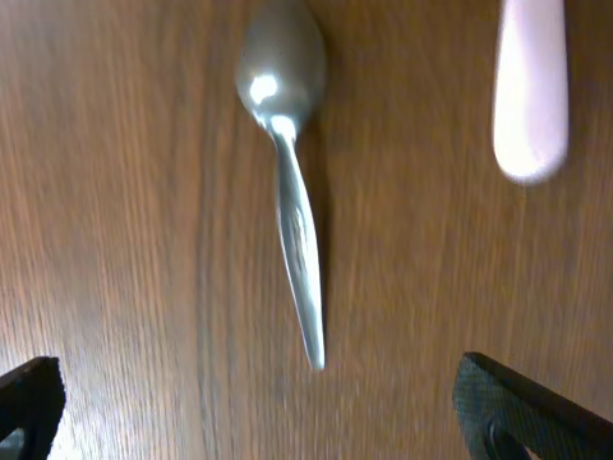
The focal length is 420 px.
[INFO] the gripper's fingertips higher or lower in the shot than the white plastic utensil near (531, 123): lower
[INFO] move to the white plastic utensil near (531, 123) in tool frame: right 3.5 in; up 1.7 in; forward 2.6 in
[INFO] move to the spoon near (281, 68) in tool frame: right 0.3 in; up 2.4 in; forward 2.6 in
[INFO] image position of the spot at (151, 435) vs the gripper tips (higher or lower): lower
